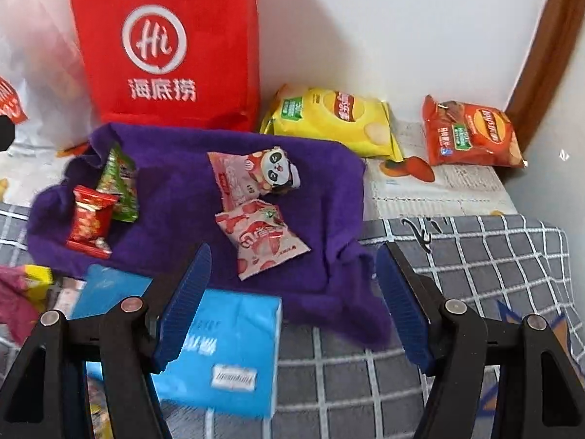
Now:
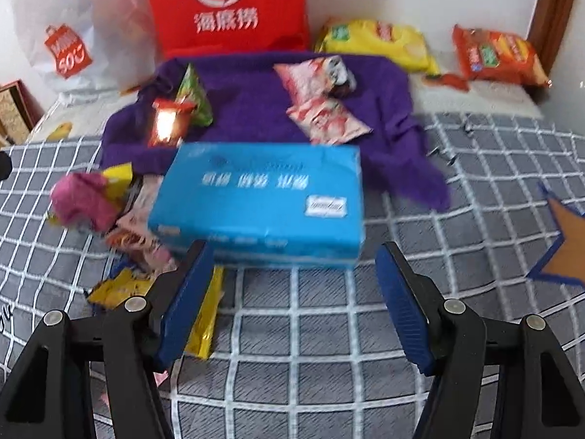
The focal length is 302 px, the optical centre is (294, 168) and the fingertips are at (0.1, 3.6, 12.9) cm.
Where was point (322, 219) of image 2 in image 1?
[229, 393]
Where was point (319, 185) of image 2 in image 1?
[228, 350]
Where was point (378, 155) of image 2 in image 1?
[310, 297]
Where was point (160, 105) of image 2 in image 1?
[81, 195]
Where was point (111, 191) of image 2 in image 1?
[32, 294]
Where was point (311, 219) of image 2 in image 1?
[217, 390]
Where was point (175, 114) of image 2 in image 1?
[96, 210]
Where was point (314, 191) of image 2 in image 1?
[222, 359]
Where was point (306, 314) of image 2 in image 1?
out of view
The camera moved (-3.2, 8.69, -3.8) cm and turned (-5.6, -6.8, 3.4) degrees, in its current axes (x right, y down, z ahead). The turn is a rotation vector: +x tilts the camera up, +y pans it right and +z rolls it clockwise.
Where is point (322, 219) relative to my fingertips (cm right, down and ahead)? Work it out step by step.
Same point in image 1: (229, 393)
Lens distortion: too large to triangulate
Estimated depth ≈ 19.3 cm
Right of the camera = (x − centre x) × depth / focal length = (322 − 294) × 19.3 / 302 = 1.8 cm
Down from the camera = (y − centre y) × depth / focal length = (219 − 168) × 19.3 / 302 = 3.3 cm
From the fingertips = (right, down, depth) − fingertips = (1.8, 3.3, 19.3) − (0.1, 3.6, 12.9) = (1.7, -0.3, 6.4) cm
If I closed now, would that point be between the fingertips? no
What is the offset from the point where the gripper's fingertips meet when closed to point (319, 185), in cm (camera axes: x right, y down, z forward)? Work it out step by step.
Same point in image 1: (228, 350)
Lens distortion: too large to triangulate
Estimated depth ≈ 20.9 cm
Right of the camera = (x − centre x) × depth / focal length = (319 − 294) × 20.9 / 302 = 1.7 cm
Down from the camera = (y − centre y) × depth / focal length = (185 − 168) × 20.9 / 302 = 1.2 cm
From the fingertips = (right, down, depth) − fingertips = (1.7, 1.2, 20.9) − (0.1, 3.6, 12.9) = (1.6, -2.4, 8.0) cm
If I closed now, would that point be between the fingertips? no
